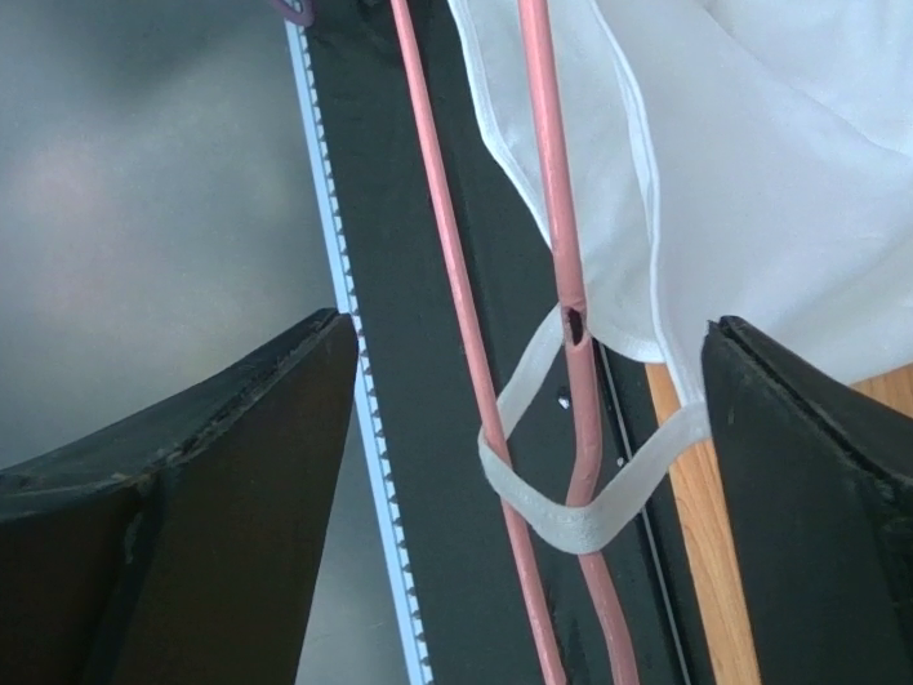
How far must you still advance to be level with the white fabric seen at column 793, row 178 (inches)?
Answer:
about 5.0 in
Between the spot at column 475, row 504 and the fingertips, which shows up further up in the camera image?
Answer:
the fingertips
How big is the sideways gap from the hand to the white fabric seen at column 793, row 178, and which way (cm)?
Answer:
right by 9.7 cm
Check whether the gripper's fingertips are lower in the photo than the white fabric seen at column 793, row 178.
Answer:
yes
